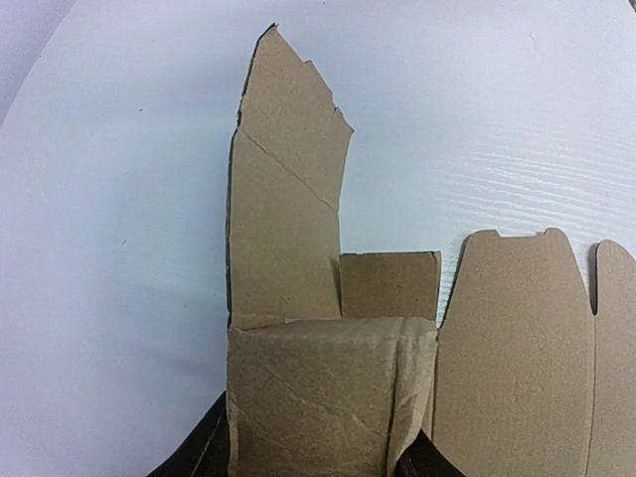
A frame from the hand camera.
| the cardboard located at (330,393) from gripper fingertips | 3 cm |
